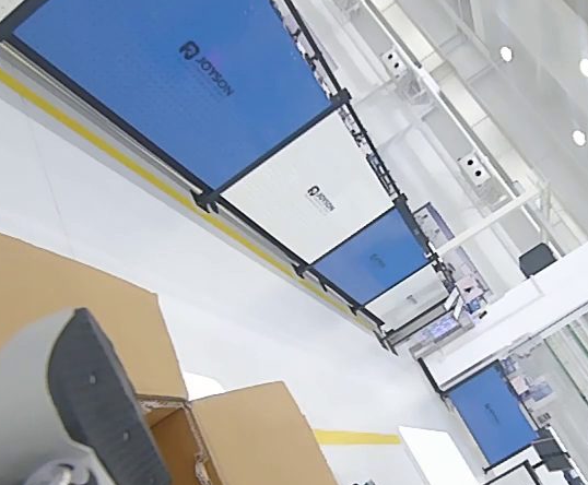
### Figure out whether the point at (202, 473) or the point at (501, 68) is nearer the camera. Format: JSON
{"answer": "point at (202, 473)"}

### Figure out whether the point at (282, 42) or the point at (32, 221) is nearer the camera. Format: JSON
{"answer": "point at (32, 221)"}

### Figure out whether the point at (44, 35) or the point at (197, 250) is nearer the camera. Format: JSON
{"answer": "point at (44, 35)"}

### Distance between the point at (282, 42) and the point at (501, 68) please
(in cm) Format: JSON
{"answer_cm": 545}

